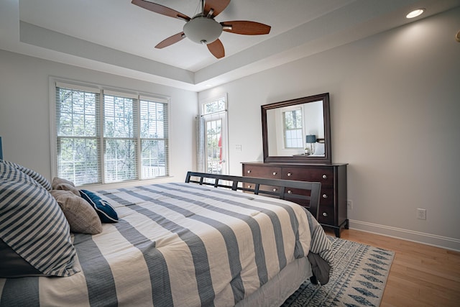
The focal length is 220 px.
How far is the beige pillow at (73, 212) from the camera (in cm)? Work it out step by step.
Opposite edges: (51, 191), (101, 232)
Physical size: about 34.0 cm
Size in pixels = sqrt((101 - 51)^2 + (232 - 191)^2) = 65 px
Distance from the camera = focal length * physical size / size in pixels = 220 * 34.0 / 65 = 115.1 cm
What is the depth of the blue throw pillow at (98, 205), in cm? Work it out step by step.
Opposite edges: (87, 190), (113, 223)
Physical size: about 26.4 cm
Size in pixels = sqrt((113 - 87)^2 + (223 - 190)^2) = 42 px
Distance from the camera = focal length * physical size / size in pixels = 220 * 26.4 / 42 = 138.3 cm
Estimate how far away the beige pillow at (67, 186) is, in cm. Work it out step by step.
Opposite edges: (51, 183), (78, 190)
Physical size: about 20.6 cm
Size in pixels = sqrt((78 - 51)^2 + (190 - 183)^2) = 28 px
Distance from the camera = focal length * physical size / size in pixels = 220 * 20.6 / 28 = 161.9 cm
